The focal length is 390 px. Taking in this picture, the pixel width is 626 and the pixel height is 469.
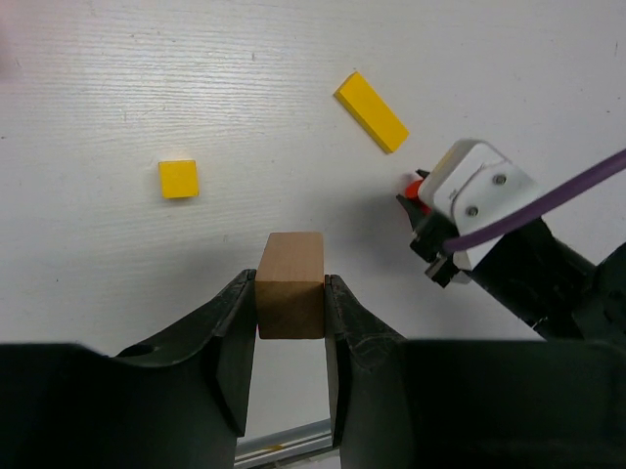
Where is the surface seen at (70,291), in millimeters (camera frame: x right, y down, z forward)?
(-184, 42, 299)

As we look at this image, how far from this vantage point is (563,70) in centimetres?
41.3

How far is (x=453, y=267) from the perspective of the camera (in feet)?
0.82

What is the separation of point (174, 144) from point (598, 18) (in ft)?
1.53

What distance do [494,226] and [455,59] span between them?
0.25 m

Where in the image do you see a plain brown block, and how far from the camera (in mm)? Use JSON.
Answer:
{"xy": [290, 284], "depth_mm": 130}

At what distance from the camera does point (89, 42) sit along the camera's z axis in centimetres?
27.4

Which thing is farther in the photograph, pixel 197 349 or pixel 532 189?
pixel 532 189

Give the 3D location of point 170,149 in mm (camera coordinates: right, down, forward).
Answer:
(-107, -70, 304)

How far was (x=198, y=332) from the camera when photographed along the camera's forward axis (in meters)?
0.08

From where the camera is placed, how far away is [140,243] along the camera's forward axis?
0.31 meters

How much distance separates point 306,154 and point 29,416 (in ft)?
1.06

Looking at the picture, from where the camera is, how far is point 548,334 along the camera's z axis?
24.1 cm

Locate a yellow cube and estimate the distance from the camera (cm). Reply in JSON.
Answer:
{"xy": [179, 179], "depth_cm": 26.3}

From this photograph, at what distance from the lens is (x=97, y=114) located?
0.28 metres

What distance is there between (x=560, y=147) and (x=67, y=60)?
19.19 inches

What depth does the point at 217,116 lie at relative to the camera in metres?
0.31

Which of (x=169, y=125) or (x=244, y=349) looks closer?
(x=244, y=349)

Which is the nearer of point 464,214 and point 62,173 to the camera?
point 464,214
